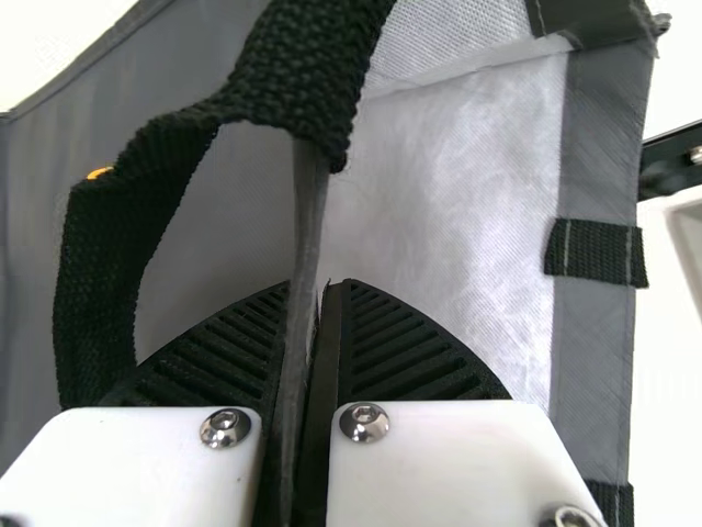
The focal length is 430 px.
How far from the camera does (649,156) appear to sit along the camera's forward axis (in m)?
0.288

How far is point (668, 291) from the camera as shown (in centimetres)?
40.9

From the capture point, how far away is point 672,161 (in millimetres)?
284

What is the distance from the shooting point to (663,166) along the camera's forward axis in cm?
28.8

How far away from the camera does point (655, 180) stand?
29.3 centimetres

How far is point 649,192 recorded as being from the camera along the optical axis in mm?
296

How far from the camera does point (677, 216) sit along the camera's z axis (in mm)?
398
